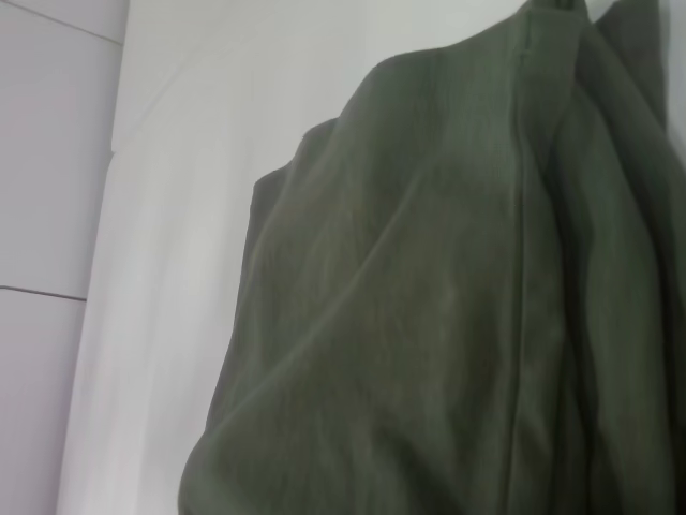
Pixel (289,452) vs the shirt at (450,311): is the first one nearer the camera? Nope.
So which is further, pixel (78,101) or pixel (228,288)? pixel (78,101)
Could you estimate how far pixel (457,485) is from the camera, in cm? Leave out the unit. 19.8
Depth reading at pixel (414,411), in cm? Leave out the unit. 20.9
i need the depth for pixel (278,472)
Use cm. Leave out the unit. 24.3
